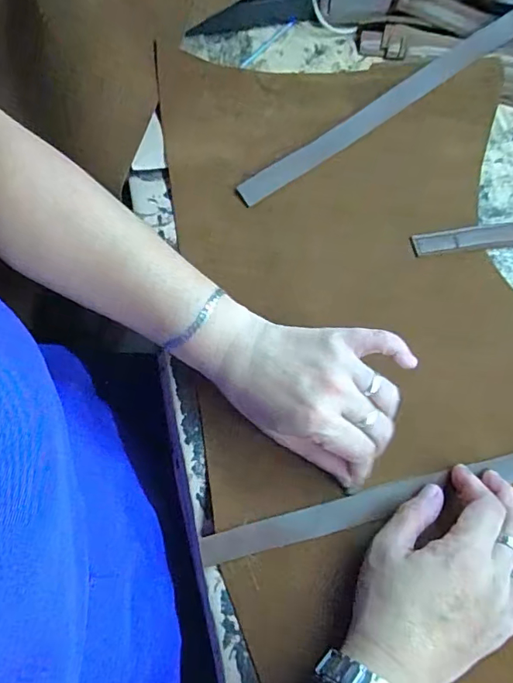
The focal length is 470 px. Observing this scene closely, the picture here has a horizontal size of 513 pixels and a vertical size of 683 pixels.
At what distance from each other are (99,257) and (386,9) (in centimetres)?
39.5

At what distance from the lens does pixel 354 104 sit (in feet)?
1.51

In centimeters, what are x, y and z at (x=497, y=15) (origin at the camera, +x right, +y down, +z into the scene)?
(22.0, -29.6, 48.3)

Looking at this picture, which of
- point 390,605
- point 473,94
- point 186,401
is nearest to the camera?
point 390,605

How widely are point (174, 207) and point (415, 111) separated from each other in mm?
240

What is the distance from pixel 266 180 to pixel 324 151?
0.06m

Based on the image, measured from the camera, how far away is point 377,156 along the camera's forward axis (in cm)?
44.3

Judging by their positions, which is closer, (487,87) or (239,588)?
(239,588)

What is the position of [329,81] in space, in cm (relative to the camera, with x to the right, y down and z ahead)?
(6.7, -24.1, 47.8)

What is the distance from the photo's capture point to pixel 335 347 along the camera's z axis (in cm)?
29.6

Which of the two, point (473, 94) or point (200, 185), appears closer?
point (200, 185)

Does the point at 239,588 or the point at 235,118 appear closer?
the point at 239,588

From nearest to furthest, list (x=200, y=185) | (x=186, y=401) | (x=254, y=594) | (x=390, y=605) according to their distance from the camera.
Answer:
(x=390, y=605) → (x=254, y=594) → (x=186, y=401) → (x=200, y=185)

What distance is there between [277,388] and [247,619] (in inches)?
5.83

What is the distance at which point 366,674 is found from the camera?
23.4 cm

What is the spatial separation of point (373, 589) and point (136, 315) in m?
0.22

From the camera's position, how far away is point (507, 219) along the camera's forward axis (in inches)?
16.83

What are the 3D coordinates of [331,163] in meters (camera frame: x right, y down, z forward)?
(0.064, -0.154, 0.438)

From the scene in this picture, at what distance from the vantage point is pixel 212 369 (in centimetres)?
30.8

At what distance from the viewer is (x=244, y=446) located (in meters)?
0.33

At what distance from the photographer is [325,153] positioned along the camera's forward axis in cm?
44.0

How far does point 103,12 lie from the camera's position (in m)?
0.43

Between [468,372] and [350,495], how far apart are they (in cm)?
13.5
